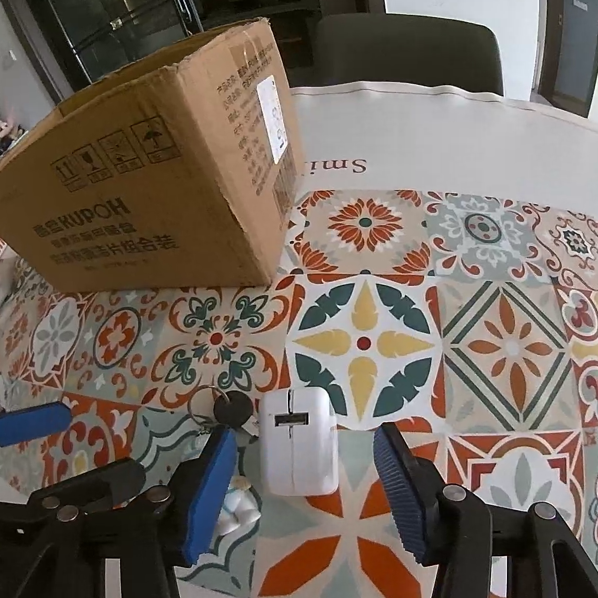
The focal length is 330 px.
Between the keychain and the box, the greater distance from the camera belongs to the keychain.
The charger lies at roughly 12 cm from the camera.
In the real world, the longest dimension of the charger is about 4 cm.
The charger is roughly 3 cm across.
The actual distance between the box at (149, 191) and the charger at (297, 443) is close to 14 cm.
